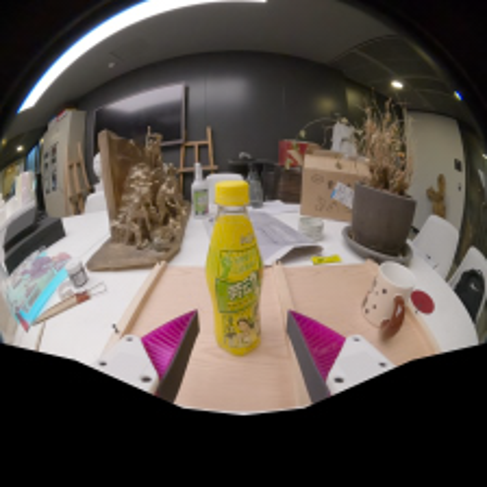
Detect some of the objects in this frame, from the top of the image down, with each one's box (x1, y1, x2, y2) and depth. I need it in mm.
black television screen: [93, 85, 185, 152], 1791 mm
wooden easel: [178, 126, 217, 191], 2183 mm
cardboard box: [300, 150, 370, 222], 708 mm
clear glass bottle: [248, 163, 263, 209], 876 mm
yellow beverage bottle: [207, 180, 263, 354], 177 mm
gray plant pot: [352, 183, 415, 257], 412 mm
white chair: [85, 191, 107, 213], 1356 mm
small glass jar: [298, 217, 324, 241], 565 mm
wooden tray: [107, 261, 439, 413], 200 mm
white spotted mug: [361, 261, 415, 328], 241 mm

